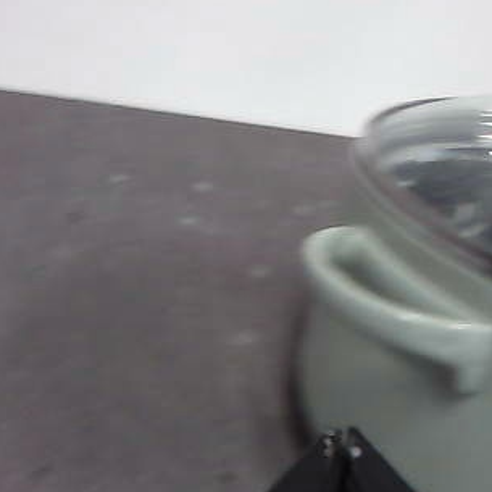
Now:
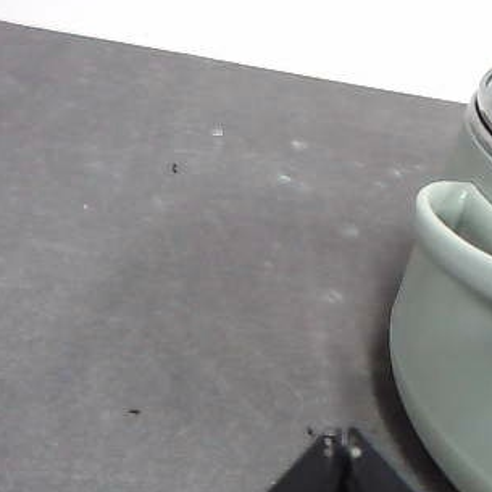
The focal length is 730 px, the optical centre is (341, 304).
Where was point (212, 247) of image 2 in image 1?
[116, 296]
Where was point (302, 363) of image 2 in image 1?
[214, 408]
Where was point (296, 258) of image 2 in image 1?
[203, 302]
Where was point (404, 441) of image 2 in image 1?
hidden
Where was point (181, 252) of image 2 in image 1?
[85, 303]
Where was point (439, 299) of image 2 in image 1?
[342, 338]
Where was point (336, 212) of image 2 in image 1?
[241, 253]
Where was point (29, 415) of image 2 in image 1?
out of view
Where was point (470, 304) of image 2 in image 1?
[370, 342]
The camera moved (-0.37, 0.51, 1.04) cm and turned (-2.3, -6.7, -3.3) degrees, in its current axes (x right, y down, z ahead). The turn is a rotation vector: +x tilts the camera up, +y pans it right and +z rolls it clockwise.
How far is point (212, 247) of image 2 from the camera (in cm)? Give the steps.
Match in image 1: (116, 296)
Lens distortion: small
Corrected for the turn = (116, 296) rotated by (2.3, 6.7, 3.3) degrees = (208, 257)
Parallax in y = 257 - 247 = 10 px
Pixels from centre = 257 - 304 = -47 px
Depth = (focal length · move down - pixels from centre · move ahead) / parallax = (730 · 0.51 - (-47) · 1.04) / 10 = (372.3 - (-48.88)) / 10 = 421.18 / 10 = 42.1 cm
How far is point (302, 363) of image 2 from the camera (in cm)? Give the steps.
Match in image 1: (214, 408)
Lens distortion: small
Corrected for the turn = (214, 408) rotated by (2.3, 6.7, 3.3) degrees = (296, 372)
Parallax in y = 372 - 363 = 9 px, too small to triangulate
Depth by eye ≈ 35.3 cm
